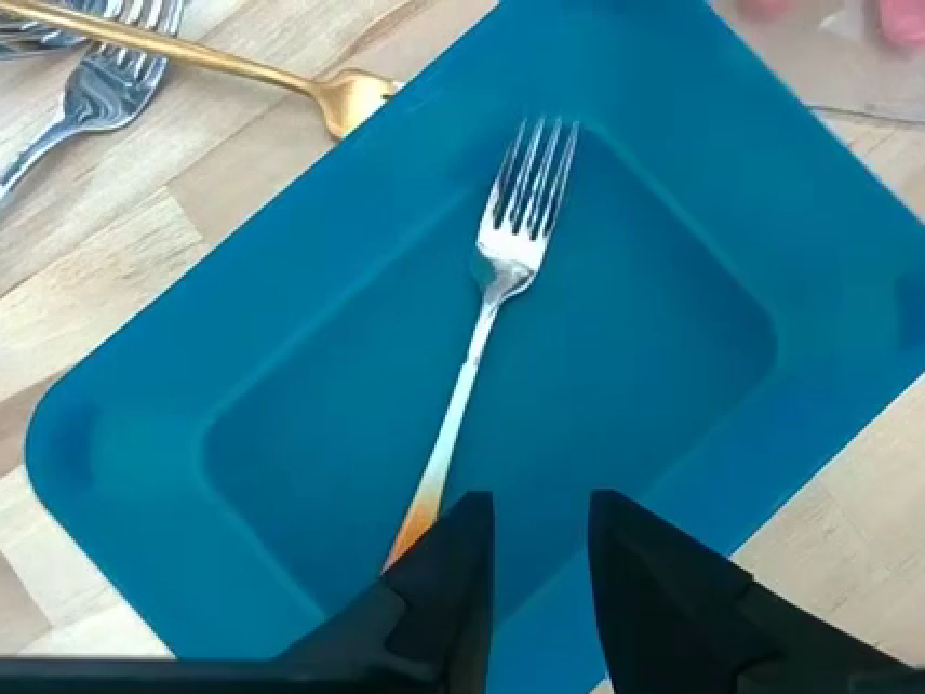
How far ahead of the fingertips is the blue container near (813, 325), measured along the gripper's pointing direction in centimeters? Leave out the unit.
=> 10.4
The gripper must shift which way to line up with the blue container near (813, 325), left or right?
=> right
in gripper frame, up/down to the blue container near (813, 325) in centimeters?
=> 0.5 up
